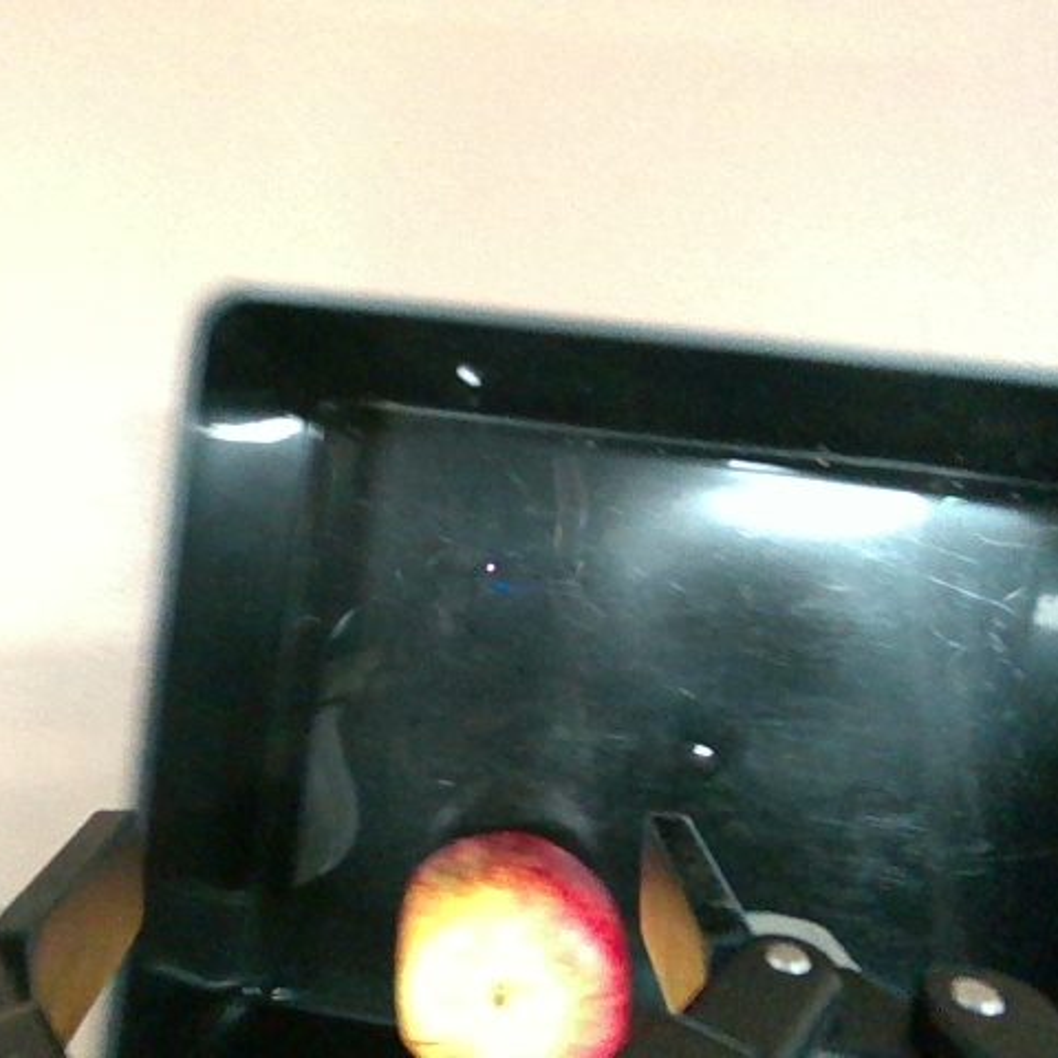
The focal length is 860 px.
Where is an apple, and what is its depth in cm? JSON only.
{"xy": [510, 953], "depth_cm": 23.8}
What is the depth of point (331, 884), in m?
0.305
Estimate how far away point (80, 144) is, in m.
0.324
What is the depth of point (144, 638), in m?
0.318
